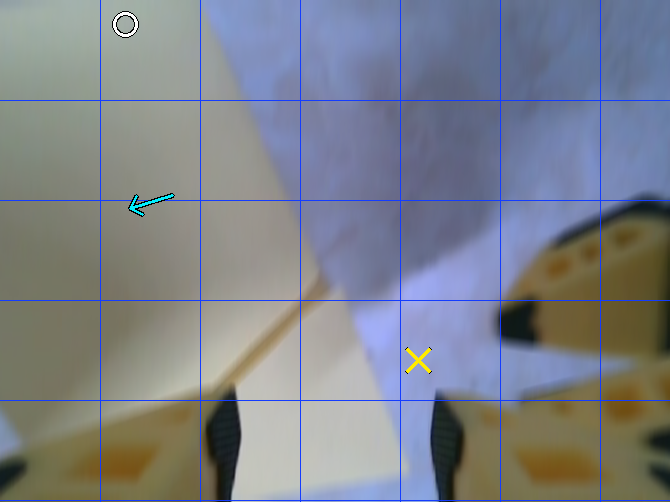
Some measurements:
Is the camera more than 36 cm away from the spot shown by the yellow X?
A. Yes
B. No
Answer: B
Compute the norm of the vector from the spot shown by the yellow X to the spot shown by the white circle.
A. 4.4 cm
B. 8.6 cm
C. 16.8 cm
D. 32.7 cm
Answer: C
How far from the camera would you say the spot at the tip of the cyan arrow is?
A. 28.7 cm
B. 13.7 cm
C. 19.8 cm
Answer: B
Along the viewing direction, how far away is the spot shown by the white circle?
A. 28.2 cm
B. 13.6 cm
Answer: B
